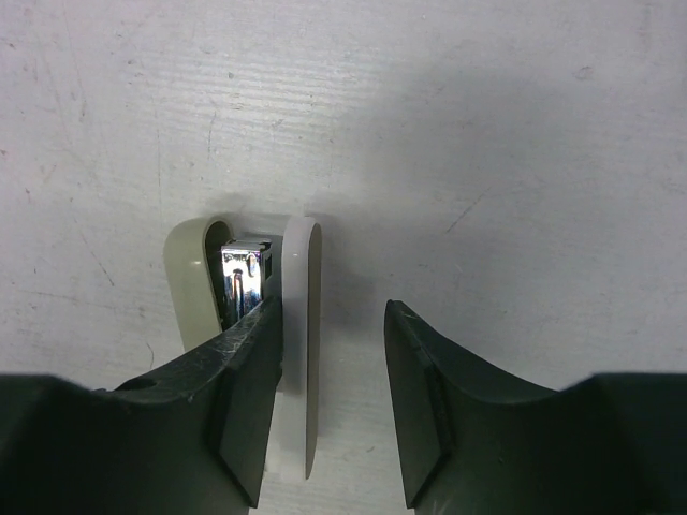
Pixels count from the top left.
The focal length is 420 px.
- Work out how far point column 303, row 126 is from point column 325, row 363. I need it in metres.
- 0.09 metres.
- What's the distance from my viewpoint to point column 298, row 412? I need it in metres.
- 0.15 metres.
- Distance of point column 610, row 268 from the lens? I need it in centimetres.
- 15 centimetres.
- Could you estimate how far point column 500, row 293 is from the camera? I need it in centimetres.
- 16 centimetres.
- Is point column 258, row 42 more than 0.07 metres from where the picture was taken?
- Yes.
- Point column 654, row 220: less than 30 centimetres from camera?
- Yes.
